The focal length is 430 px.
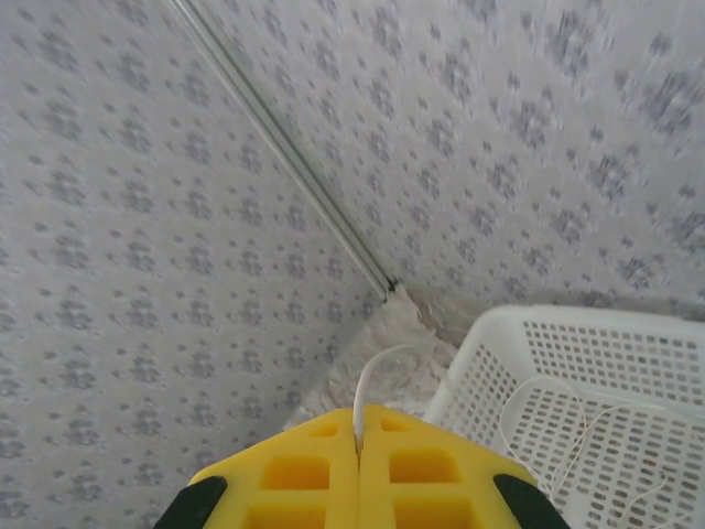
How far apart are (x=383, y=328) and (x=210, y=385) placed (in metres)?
0.311

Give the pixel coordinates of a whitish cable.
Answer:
(364, 386)

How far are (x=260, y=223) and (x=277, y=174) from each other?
3.49 inches

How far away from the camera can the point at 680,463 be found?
39.5 centimetres

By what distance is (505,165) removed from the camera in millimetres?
470

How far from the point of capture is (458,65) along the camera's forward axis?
0.414 meters

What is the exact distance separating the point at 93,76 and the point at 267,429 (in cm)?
62.8

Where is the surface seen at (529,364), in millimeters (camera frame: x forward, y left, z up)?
(527, -216, -122)

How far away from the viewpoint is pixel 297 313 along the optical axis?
0.802 metres

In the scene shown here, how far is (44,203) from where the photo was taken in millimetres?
555

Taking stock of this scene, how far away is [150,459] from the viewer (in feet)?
2.211

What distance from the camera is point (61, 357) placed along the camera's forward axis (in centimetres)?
58.7

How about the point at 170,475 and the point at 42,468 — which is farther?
the point at 170,475

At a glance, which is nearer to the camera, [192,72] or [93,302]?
[93,302]

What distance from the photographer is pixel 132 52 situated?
1.942ft

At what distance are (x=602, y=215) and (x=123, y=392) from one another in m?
0.676

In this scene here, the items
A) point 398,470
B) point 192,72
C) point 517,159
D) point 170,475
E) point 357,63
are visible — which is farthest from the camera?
point 170,475

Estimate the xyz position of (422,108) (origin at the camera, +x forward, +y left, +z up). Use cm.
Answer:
(48.9, -7.8, 17.8)
